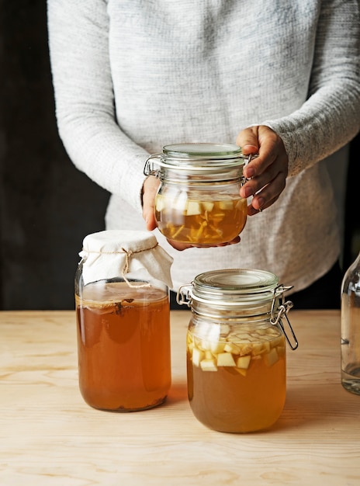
Question: is the glass jar with metal clasp near (237,348) thinner than 20 cm across
A: Yes
B: No
Answer: A: Yes

Question: To pick up the jar filled with kombucha near (123,321), how wide is it across?
A: 10.2 cm
B: 5.7 cm
Answer: A: 10.2 cm

Question: Measure longest side of the metal wire clasp near (284,314).
A: 7.1 cm
B: 3.7 cm
Answer: A: 7.1 cm

Question: What is the longest measurement of the jar filled with kombucha near (123,321)?
A: 34.8 cm
B: 19.8 cm
Answer: B: 19.8 cm

Question: Between the white cloth cover near (124,255) and the glass lid near (202,151), what's the distance?
A: 31.0 cm
B: 14.3 cm
C: 6.6 cm
Answer: B: 14.3 cm

